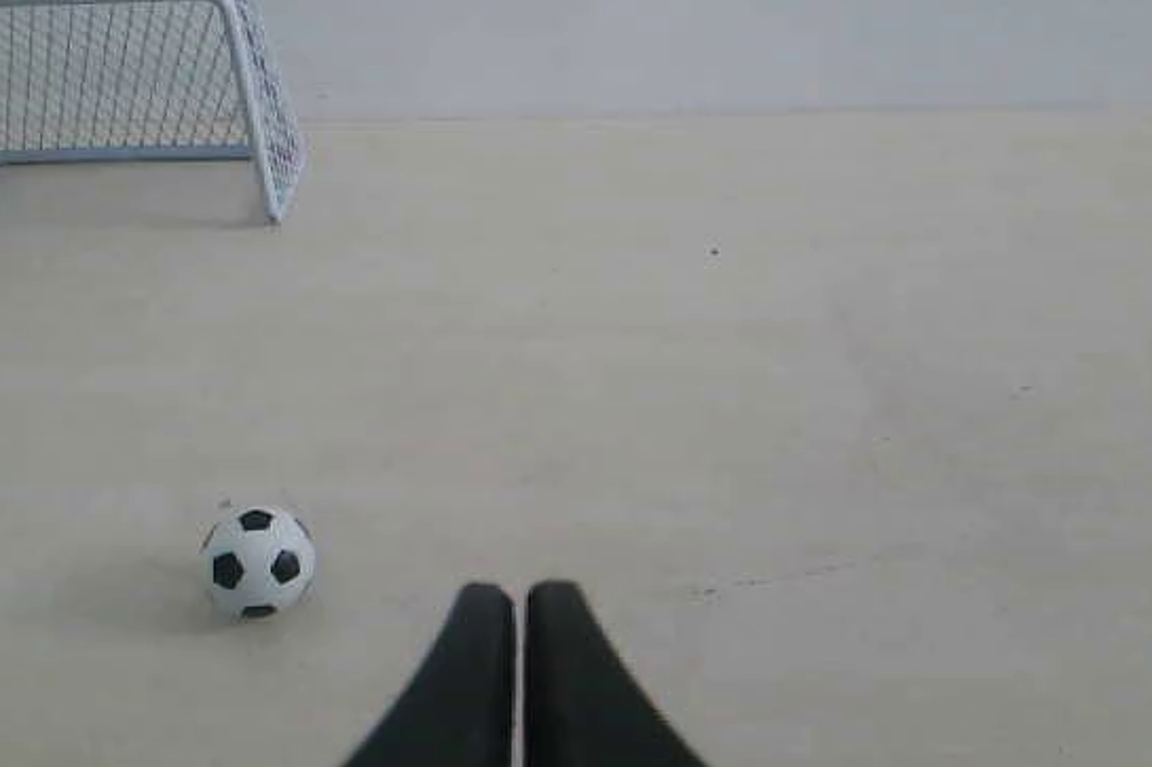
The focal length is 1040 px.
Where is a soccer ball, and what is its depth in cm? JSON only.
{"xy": [256, 558], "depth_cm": 32.5}
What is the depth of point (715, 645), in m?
0.326
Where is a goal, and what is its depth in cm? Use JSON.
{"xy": [94, 94], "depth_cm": 66.4}
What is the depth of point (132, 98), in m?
0.666
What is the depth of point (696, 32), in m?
0.634
